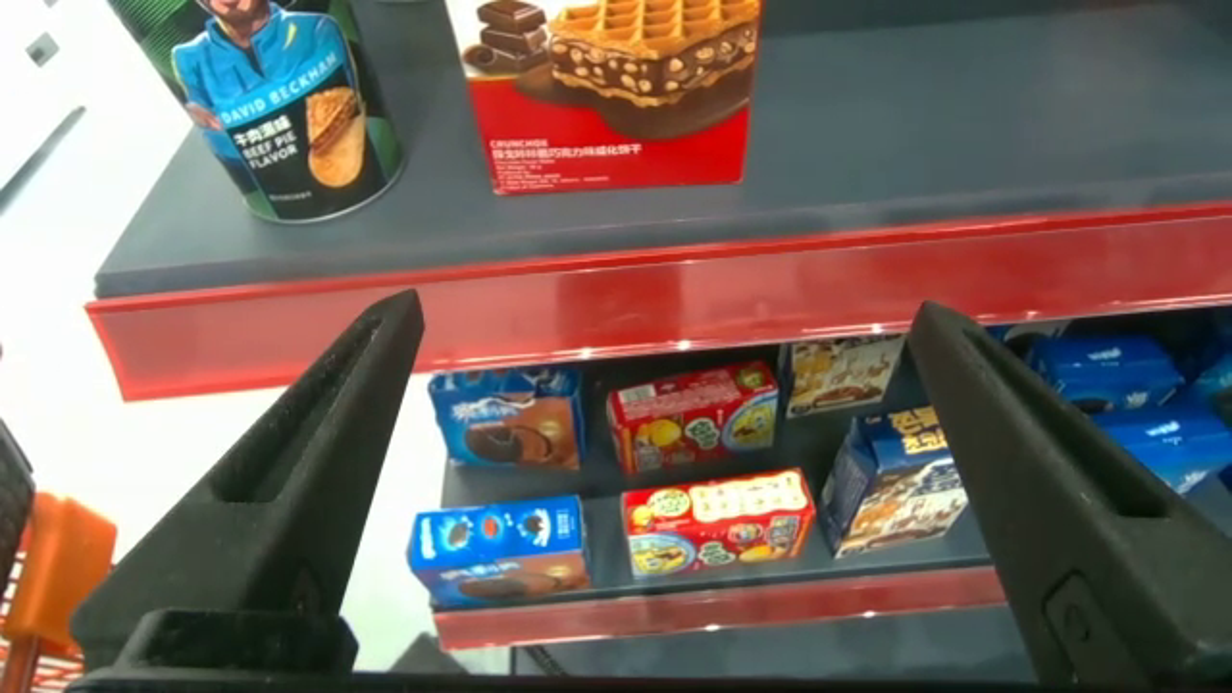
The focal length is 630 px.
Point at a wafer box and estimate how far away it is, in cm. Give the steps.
Location: (609, 79)
Edges: (472, 97), (749, 97)
Span in the image = 749 − 472 = 277 px
Physical span ≈ 9.4 cm
Depth = focal length × physical span / span in the image = 630 × 9.4 / 277 = 21.4 cm
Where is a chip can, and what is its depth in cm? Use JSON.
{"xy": [262, 66], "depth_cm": 20.1}
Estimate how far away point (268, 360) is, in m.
0.240
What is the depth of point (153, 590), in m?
0.067
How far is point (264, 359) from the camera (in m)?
0.240
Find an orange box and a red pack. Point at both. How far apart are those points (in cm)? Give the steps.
Orange box: at (728, 520), depth ≈ 47.5 cm
Red pack: at (695, 416), depth ≈ 56.3 cm
Difference across the image ≈ 7.1 cm
Depth difference = 56.3 − 47.5 = 8.8 cm
Distance = √(difference across the image² + depth difference²) = √(7.1² + 8.8²) = 11.3 cm
